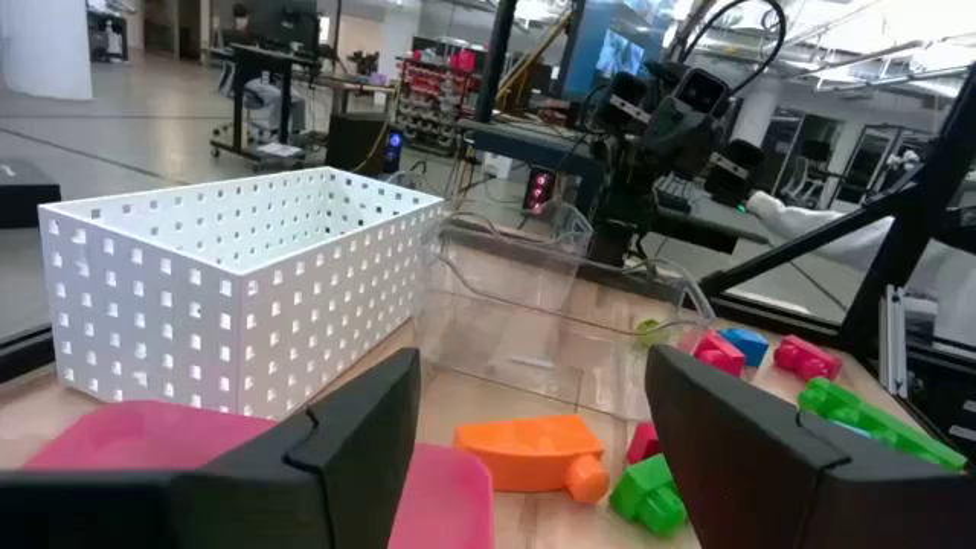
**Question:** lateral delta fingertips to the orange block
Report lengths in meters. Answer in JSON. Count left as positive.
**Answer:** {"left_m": -0.020}

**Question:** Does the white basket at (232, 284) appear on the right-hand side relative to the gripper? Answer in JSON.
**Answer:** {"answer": false}

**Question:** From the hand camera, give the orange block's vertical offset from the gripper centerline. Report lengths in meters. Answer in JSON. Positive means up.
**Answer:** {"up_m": -0.156}

